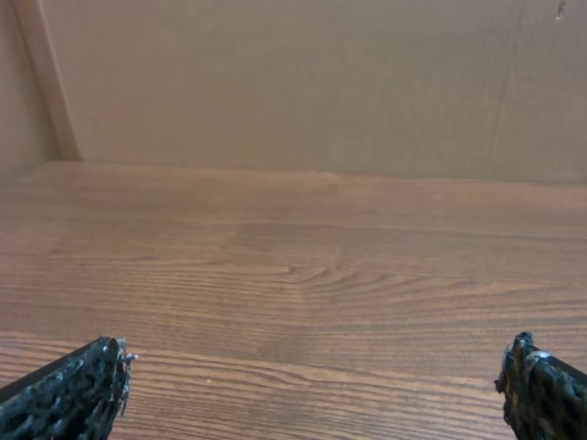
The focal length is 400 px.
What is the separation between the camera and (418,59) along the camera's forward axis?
20.66 inches

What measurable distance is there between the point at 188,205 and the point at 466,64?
1.372 ft

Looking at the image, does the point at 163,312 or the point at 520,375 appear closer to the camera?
the point at 520,375

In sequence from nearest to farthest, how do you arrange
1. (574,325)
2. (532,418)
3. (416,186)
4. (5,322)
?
(532,418), (574,325), (5,322), (416,186)

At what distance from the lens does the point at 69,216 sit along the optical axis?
1.743 ft

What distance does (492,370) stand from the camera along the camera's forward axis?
11.27 inches

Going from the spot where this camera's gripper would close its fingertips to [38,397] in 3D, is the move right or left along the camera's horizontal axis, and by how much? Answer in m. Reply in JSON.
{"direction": "left", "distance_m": 0.049}

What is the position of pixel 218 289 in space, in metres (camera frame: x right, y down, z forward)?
(-0.071, 0.066, 0.387)

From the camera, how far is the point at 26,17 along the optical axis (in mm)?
608

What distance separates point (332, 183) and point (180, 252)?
24.5 centimetres

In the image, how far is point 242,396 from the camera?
28.2 centimetres

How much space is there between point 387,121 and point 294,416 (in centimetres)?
43.5

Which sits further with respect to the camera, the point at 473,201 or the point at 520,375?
the point at 473,201

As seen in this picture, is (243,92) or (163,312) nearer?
(163,312)

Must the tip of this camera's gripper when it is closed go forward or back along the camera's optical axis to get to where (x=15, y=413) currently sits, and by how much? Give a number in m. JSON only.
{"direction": "back", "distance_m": 0.028}

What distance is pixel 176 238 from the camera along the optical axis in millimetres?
473

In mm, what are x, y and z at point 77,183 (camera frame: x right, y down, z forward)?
(-326, -55, 622)

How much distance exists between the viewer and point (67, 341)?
1.106ft

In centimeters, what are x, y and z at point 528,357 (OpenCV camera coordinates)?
(5.3, 3.1, 8.5)

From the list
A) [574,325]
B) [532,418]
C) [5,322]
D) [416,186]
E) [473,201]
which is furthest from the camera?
[416,186]

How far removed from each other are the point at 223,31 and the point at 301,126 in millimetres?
170

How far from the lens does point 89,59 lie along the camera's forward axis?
618 millimetres

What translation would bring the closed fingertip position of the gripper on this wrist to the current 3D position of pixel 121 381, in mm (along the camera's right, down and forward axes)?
(-47, 6, 4)

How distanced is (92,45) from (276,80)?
282 mm

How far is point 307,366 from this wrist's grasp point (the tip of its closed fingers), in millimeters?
221

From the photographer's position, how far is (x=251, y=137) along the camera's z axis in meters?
0.63

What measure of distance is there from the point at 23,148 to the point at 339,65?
1.738ft
